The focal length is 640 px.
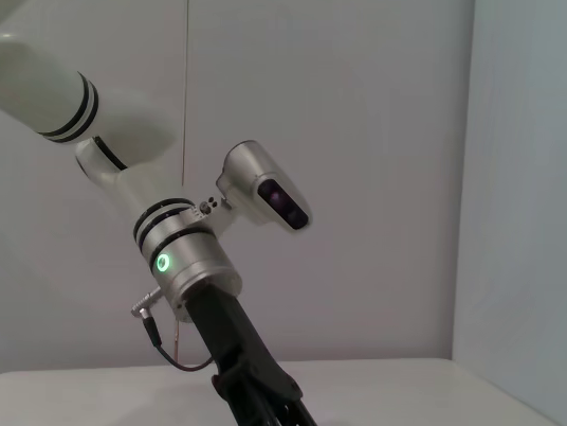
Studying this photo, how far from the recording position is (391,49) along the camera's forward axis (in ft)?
2.64

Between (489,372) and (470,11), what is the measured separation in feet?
1.45

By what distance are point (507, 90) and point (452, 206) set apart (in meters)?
0.17

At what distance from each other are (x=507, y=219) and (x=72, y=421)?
507 millimetres

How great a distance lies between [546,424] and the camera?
2.129 feet

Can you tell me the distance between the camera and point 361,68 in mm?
801

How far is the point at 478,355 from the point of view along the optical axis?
76.5 cm

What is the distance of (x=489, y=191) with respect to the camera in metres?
0.76

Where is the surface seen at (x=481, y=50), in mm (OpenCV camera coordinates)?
(241, -198, 788)

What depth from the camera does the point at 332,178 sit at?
31.93 inches

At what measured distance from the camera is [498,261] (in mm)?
741

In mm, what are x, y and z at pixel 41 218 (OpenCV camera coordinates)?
(-287, 7, 761)

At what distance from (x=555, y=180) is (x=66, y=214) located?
0.55 meters

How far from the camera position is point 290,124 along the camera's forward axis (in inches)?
31.25

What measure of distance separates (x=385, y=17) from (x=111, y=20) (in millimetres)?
331

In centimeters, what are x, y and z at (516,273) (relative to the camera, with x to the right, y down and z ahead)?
(25.6, 6.7, 71.4)

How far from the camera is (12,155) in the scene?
2.451 ft

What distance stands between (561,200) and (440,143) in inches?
7.92
